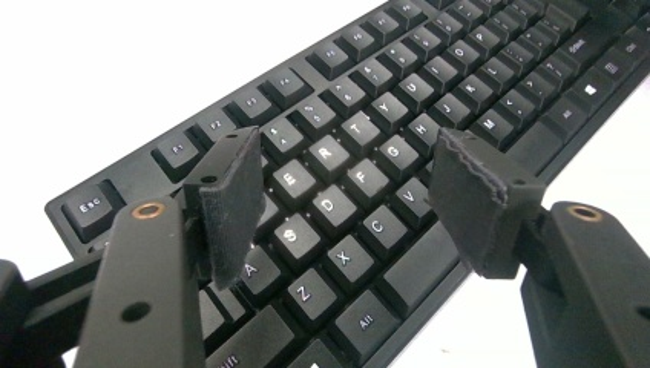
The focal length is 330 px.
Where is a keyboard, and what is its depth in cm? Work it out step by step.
Position in the image: (339, 95)
Edge pixels: (308, 49), (451, 290)
Size in pixels = sqrt((451 - 308)**2 + (290 - 49)**2) = 280 px
True size ~ 12.9 cm
Depth = focal length * true size / size in pixels = 330 * 12.9 / 280 = 15.2 cm
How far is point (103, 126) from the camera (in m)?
0.16
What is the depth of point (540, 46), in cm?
17.8
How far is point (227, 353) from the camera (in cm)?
10.7
